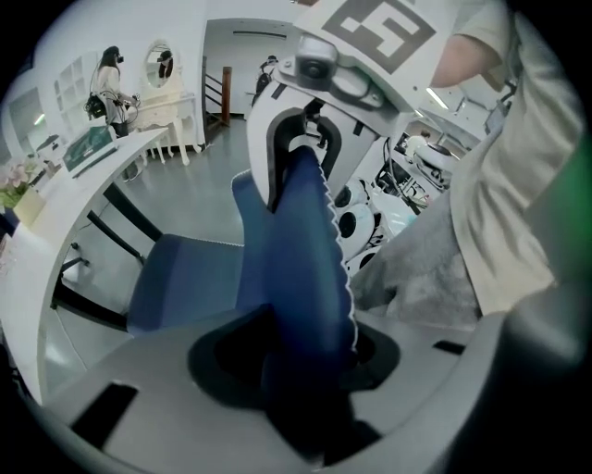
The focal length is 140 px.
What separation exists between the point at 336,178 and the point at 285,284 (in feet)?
0.330

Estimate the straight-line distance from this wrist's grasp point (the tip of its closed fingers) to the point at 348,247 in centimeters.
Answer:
90.1

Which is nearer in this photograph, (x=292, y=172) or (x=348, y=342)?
(x=348, y=342)

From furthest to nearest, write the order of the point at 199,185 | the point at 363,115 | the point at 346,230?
the point at 199,185, the point at 346,230, the point at 363,115

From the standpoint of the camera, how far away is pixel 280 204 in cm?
13.2

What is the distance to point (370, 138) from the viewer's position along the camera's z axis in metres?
0.096

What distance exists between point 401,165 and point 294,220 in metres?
1.074

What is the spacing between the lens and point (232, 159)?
162.0 centimetres

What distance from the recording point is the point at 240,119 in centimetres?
280.9

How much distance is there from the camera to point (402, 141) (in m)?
1.085

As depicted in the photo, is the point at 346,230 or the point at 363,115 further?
the point at 346,230

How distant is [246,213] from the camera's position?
16.5 centimetres

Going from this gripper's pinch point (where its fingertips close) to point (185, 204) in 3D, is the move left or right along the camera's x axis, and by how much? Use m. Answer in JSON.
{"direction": "left", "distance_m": 1.018}

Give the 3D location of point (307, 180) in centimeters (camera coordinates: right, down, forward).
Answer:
(1.1, -5.1, 12.0)

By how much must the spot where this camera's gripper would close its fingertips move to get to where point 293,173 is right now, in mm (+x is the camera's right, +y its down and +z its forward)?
(-9, -117, 21)

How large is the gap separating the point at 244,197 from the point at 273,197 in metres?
0.054

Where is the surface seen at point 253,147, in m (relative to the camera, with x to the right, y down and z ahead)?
(-0.037, -0.082, 0.111)

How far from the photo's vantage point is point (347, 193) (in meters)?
1.023

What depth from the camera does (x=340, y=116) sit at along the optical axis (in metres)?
0.091

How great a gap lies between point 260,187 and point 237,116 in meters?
4.710

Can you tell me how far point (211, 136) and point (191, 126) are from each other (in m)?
0.821

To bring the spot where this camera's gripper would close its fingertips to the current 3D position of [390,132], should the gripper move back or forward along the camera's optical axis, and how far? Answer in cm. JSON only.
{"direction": "back", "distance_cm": 2.2}

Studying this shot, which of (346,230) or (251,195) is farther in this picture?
(346,230)

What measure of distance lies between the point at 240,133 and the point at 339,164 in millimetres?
3050

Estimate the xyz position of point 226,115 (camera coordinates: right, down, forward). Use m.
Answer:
(-1.476, -2.635, 2.249)

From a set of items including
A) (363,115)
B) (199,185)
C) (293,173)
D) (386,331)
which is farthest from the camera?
(199,185)

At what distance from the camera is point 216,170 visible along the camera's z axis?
142.7 cm
